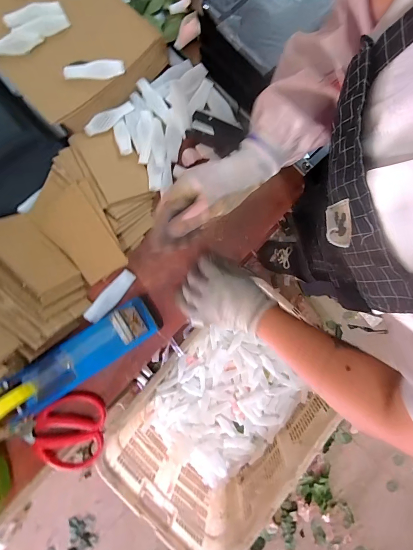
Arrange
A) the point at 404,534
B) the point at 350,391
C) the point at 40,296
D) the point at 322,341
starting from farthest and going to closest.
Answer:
the point at 404,534 > the point at 40,296 > the point at 322,341 > the point at 350,391

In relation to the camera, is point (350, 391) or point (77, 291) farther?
point (77, 291)

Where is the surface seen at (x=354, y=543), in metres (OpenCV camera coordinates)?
(0.543, 0.927, 1.268)

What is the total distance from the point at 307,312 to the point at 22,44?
117.7cm

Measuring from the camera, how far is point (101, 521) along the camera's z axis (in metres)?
1.384

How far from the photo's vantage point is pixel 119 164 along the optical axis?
19.77 inches

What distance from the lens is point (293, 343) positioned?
16.14 inches

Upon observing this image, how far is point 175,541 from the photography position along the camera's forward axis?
3.252 feet

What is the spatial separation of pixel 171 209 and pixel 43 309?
0.810ft

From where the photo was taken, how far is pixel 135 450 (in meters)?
1.150

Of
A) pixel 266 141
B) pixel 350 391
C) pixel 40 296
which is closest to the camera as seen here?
pixel 266 141

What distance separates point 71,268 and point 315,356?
0.370 meters

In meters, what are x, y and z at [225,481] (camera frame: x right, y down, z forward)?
(0.079, 0.668, 1.222)

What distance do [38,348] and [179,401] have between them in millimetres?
836

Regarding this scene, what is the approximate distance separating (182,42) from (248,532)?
118.4cm

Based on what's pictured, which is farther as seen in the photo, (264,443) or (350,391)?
(264,443)

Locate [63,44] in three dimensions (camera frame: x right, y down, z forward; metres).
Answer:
(-0.224, -0.370, 0.474)

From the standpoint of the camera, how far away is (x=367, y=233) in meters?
0.244

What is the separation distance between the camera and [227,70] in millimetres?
430

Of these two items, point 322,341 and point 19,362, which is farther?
point 19,362

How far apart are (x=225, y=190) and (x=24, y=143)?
1.071 feet

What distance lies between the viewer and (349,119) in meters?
0.247

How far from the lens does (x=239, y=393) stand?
1169 mm
